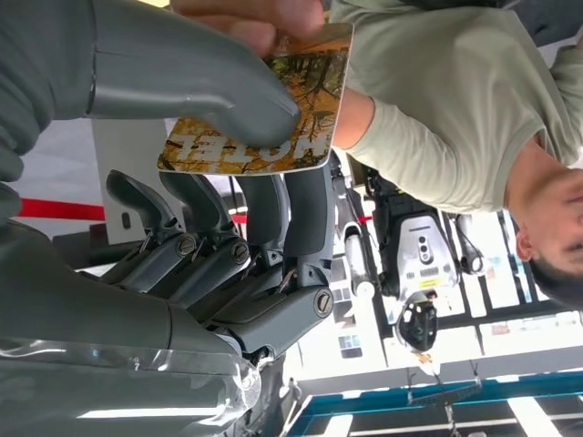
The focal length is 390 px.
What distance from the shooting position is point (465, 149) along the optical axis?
59.6 cm

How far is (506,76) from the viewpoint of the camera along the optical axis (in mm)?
592

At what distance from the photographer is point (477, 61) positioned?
592 millimetres

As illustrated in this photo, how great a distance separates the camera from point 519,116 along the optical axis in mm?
596

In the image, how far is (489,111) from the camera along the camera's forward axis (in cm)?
59.5

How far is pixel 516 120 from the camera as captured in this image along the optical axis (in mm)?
597

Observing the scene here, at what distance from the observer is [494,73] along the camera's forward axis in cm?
59.2

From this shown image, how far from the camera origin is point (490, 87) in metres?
0.593
